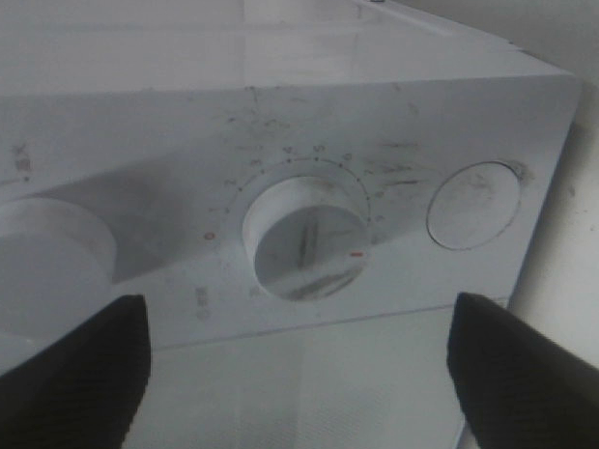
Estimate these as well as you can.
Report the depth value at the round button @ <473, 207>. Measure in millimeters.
Approximately 167 mm.
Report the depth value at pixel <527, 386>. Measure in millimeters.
Approximately 88 mm.
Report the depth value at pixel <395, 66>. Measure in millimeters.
Approximately 148 mm.
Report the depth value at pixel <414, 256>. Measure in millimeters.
Approximately 172 mm.
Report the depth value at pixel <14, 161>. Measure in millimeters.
Approximately 122 mm.
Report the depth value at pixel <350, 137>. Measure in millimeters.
Approximately 141 mm.
